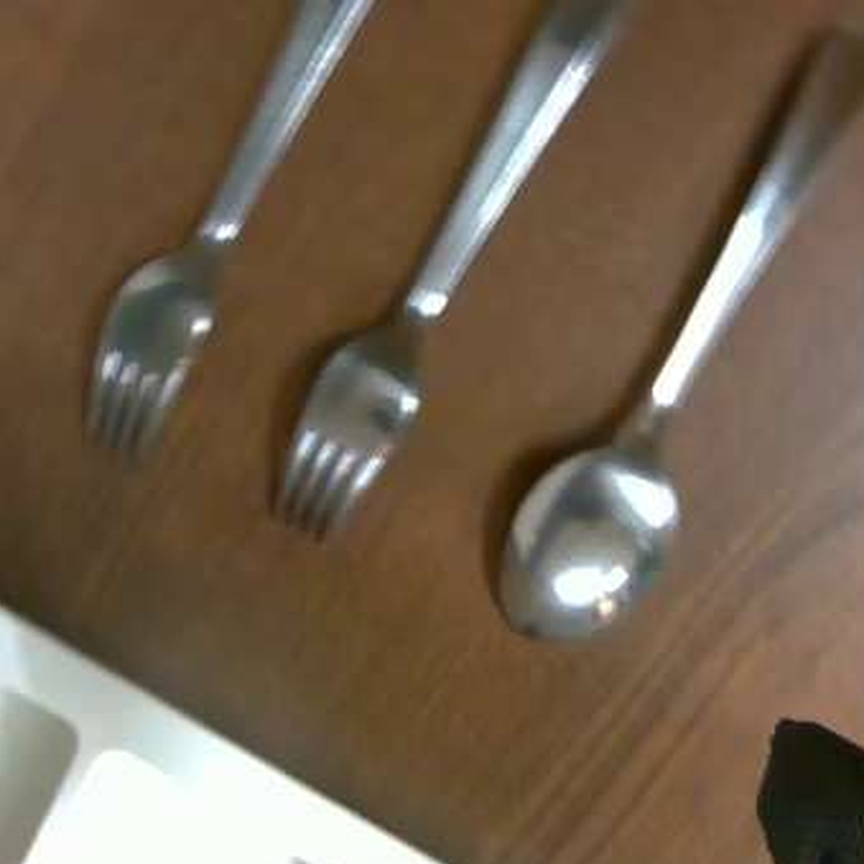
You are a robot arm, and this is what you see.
- Does nudging the spoon handle at (x=844, y=64) on its right side, as the camera sees it, move it closer or farther, relative to the thin metal handle at (x=330, y=42)?
- Closer.
- If a person has spotted the spoon handle at (x=844, y=64), is looking leftward in the picture the right advice for finding the thin metal handle at (x=330, y=42)?
- Yes.
